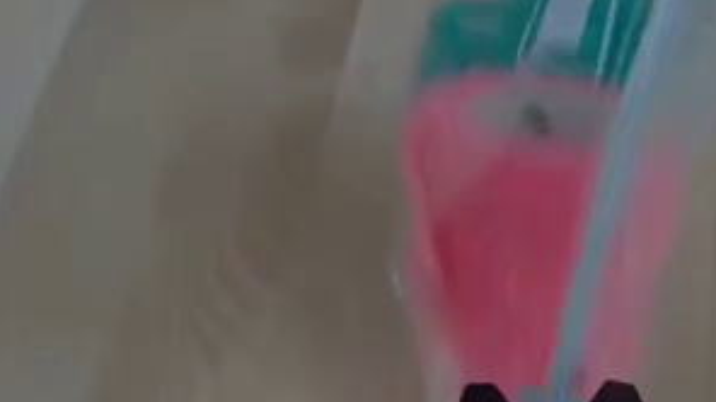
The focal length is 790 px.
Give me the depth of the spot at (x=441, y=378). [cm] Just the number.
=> 22.1
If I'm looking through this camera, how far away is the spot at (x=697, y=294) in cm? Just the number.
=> 23.9
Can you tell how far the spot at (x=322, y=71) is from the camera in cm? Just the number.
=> 26.5
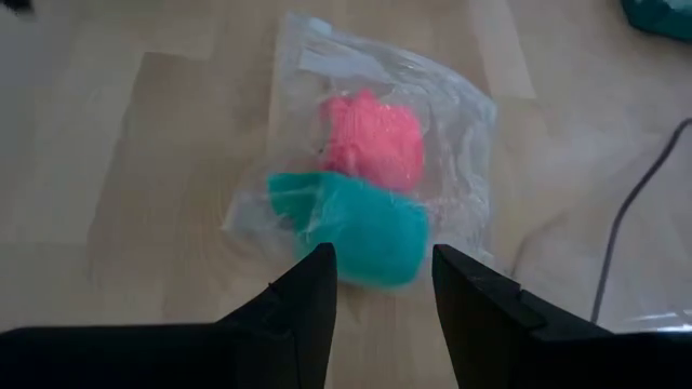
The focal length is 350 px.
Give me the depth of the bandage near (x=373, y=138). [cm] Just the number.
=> 18.3
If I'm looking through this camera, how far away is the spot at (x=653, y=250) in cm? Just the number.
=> 25.1
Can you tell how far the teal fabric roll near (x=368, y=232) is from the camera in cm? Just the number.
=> 15.6
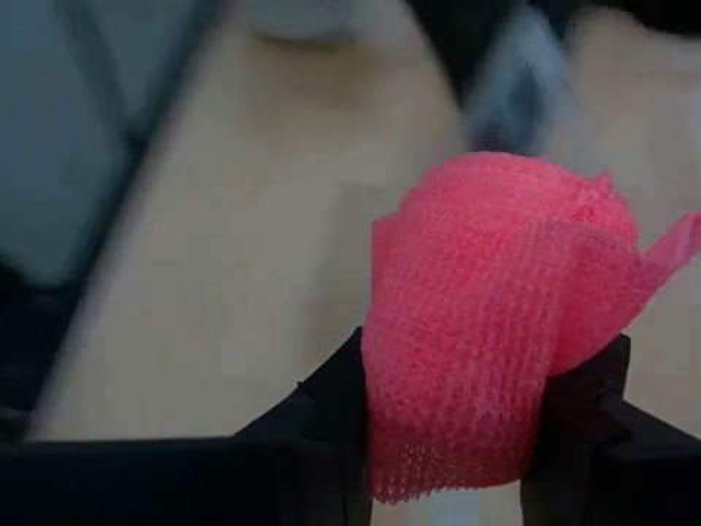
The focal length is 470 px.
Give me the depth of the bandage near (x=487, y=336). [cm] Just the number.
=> 7.2
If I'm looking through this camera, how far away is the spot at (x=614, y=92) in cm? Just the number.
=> 35.8
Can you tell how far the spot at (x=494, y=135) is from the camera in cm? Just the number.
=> 10.7
